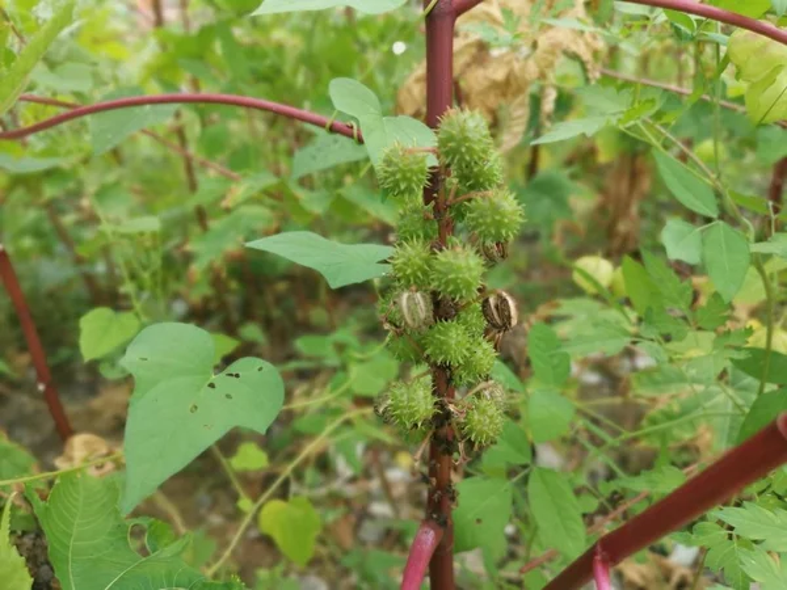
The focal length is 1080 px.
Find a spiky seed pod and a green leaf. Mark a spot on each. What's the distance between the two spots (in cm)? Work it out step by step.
Spiky seed pod: pixel (464, 139), depth ≈ 41.2 cm
Green leaf: pixel (186, 403), depth ≈ 42.3 cm
Gap across the image ≈ 14.9 cm
Depth gap = 42.3 - 41.2 = 1.1 cm
Straight-line distance = √(gap across the image² + depth gap²) = √(14.9² + 1.1²) = 14.9 cm
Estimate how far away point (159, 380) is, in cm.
44.4
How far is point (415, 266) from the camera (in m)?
0.429
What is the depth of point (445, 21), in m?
0.447
